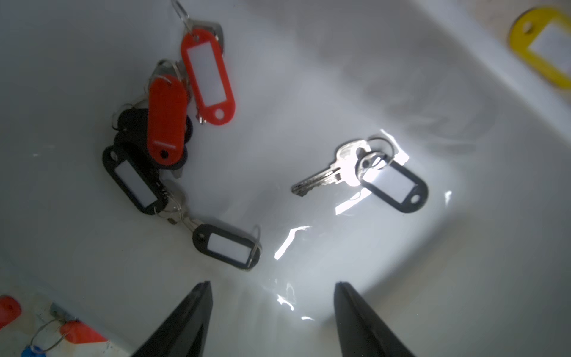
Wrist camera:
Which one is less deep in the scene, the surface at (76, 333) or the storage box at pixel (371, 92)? storage box at pixel (371, 92)
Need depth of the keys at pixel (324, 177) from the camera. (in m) 0.130
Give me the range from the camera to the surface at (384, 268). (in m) 0.140
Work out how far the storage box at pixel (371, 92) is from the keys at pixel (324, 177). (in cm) 5.4
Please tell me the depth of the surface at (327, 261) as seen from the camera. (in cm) 14.2
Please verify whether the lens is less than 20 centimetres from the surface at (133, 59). Yes.
